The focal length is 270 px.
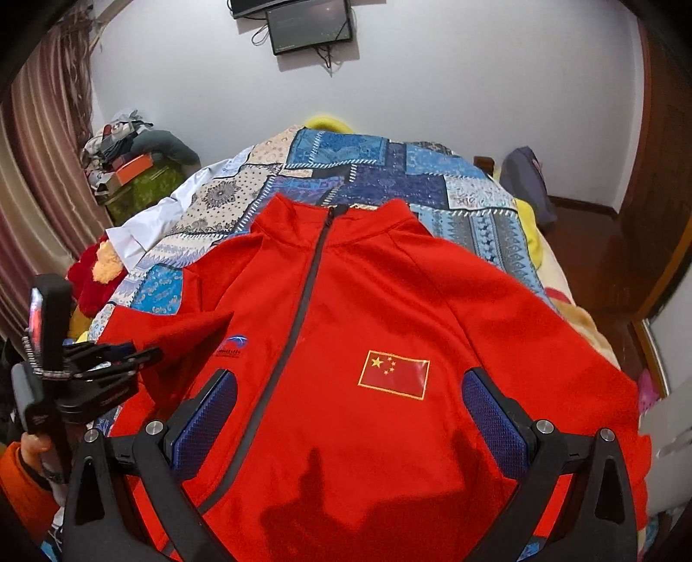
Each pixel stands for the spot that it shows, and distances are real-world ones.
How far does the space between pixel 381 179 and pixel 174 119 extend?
1.647 metres

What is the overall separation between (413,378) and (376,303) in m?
0.088

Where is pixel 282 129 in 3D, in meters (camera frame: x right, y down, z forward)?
(-0.382, -0.932, 1.291)

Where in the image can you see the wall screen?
(309,23)

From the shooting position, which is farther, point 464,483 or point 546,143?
point 546,143

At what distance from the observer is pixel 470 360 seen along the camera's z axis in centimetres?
21.5

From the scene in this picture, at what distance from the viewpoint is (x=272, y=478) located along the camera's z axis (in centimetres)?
17.0

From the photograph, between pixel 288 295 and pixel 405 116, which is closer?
pixel 288 295

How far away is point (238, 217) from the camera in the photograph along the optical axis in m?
0.531

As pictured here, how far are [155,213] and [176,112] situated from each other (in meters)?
1.194

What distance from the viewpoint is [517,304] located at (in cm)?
22.1

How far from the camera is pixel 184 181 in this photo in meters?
1.477

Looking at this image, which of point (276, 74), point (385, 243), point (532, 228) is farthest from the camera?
point (276, 74)

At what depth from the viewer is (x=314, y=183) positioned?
23.53 inches

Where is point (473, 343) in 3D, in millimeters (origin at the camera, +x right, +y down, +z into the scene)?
(115, 48, 224)

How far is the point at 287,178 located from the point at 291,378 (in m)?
0.525

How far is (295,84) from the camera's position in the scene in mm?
1077

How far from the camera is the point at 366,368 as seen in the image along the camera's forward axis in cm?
23.5

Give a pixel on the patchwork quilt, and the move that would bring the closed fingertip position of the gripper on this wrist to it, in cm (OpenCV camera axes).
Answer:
[389, 169], offset (9.4, -32.7, 44.8)
